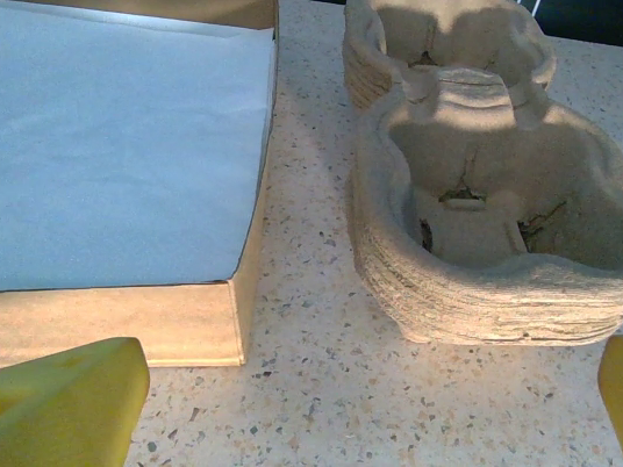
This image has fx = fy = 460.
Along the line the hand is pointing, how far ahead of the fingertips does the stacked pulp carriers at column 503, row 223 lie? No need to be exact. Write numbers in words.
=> Ten centimetres.
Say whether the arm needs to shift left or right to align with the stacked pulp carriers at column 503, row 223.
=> Right.
